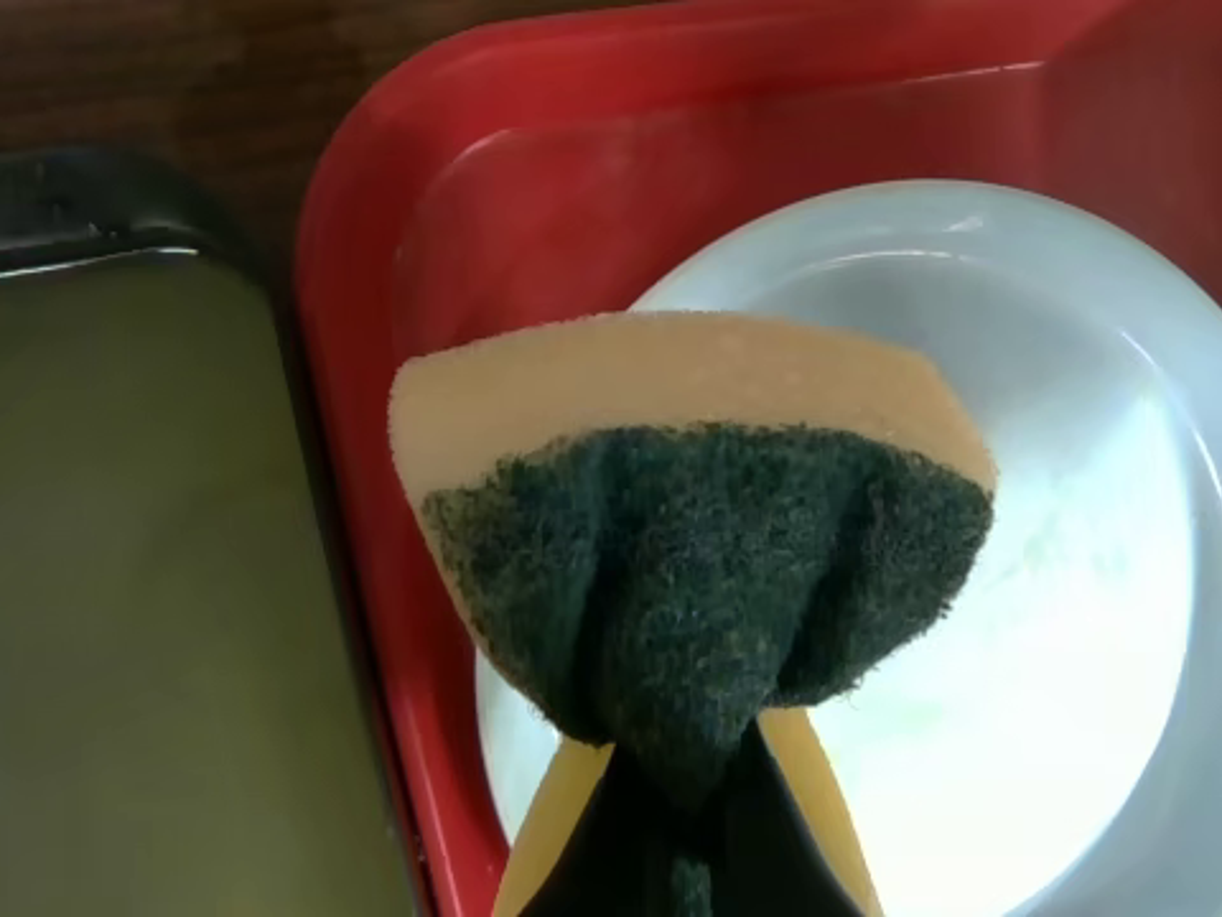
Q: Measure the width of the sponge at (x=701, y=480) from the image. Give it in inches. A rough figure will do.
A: 2 inches.
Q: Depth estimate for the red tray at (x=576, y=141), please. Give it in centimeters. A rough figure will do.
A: 17 centimeters.
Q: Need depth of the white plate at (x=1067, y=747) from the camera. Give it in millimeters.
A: 196 millimeters.
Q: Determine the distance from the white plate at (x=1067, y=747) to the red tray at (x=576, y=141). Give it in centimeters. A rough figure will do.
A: 18 centimeters.
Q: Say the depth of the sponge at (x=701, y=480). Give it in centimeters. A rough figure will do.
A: 7 centimeters.
